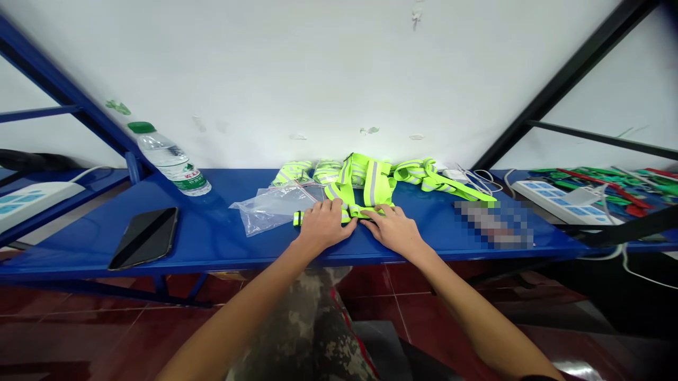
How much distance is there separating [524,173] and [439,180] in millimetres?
471

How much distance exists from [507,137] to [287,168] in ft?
2.27

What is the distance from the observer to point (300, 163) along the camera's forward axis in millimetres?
516

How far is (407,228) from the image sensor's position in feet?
1.03

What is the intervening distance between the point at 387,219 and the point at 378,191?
0.354ft

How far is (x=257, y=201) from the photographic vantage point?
0.42m

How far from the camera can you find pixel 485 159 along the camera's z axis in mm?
589

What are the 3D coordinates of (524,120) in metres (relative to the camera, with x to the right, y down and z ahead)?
(0.538, -0.270, 0.480)

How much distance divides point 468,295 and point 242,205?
0.46 m

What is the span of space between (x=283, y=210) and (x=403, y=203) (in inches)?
15.28

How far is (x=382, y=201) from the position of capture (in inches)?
16.28

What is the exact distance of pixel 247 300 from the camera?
0.23 metres

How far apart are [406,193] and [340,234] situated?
0.35 m

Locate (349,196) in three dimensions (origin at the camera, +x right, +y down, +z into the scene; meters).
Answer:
(0.030, 0.021, 0.449)

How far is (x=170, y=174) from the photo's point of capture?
0.37 metres

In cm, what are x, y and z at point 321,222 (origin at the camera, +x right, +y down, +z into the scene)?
(-3.2, 7.7, 31.1)

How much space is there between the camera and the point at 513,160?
643 mm

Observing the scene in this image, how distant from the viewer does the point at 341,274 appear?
50.4 centimetres
